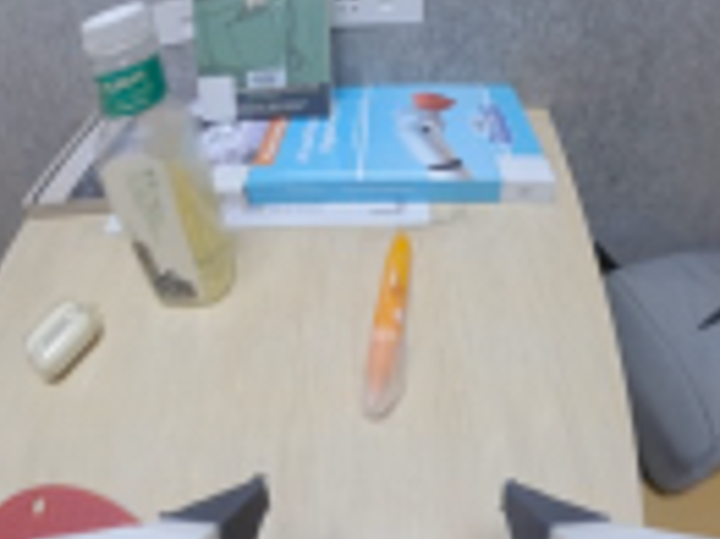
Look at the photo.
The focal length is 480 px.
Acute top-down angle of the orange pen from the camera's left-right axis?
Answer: roughly 82°
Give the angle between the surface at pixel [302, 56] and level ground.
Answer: roughly 74°
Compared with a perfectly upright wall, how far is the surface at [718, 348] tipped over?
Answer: roughly 76°
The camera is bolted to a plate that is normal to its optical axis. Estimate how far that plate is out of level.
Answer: roughly 45°
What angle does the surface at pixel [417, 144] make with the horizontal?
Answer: roughly 1°
